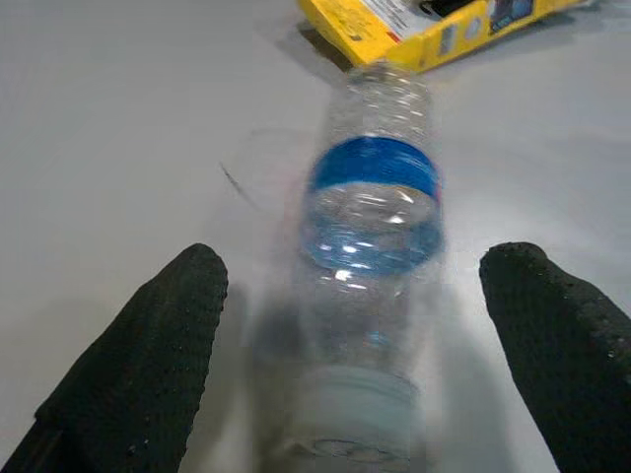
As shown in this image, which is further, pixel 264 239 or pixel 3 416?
pixel 264 239

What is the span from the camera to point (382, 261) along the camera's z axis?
0.118m

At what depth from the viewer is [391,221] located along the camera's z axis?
11.9 centimetres

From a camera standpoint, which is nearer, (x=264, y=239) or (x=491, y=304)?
(x=491, y=304)

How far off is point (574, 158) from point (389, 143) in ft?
0.431

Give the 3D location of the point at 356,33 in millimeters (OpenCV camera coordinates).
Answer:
(24, -126, 245)

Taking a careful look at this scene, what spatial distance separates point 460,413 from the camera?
0.122 m

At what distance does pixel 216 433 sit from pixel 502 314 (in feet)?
0.284

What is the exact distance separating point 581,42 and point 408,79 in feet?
0.718

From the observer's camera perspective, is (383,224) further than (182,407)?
Yes

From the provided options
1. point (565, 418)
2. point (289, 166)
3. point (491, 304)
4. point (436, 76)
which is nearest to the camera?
point (565, 418)

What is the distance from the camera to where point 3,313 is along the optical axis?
14.2cm

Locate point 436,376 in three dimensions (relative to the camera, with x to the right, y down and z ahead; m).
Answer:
(0.039, 0.045, 0.129)

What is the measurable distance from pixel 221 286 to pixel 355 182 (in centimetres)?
5.2

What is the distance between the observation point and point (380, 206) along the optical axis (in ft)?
0.395

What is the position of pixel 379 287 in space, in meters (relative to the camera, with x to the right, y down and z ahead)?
(0.018, 0.015, 0.118)

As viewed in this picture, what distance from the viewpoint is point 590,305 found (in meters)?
0.069

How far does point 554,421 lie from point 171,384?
69 millimetres

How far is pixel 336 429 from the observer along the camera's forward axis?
93 mm

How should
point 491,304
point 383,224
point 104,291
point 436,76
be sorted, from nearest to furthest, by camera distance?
point 491,304, point 383,224, point 104,291, point 436,76

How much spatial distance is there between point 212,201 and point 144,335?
12.2 cm

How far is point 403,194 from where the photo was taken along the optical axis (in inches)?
4.76

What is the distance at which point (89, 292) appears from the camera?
149 mm
